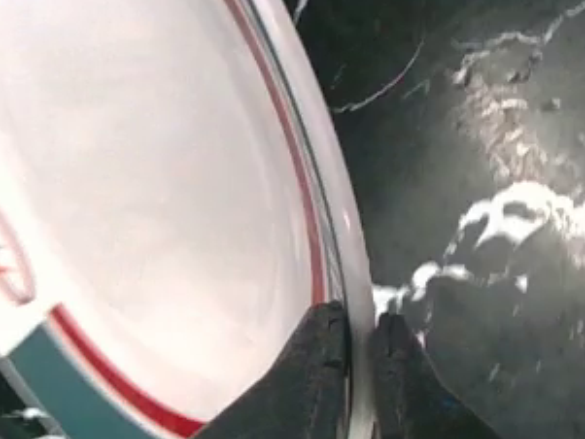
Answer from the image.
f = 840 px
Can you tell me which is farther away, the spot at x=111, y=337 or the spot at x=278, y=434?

spot at x=111, y=337

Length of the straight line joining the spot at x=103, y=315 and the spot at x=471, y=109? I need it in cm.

10.7

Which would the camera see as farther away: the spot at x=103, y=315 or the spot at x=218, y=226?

spot at x=103, y=315

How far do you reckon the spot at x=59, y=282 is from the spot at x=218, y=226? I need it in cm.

5.4

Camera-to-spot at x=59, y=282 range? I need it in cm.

21.5

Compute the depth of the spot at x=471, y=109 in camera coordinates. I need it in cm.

21.7

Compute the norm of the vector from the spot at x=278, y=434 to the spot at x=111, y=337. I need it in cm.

13.2

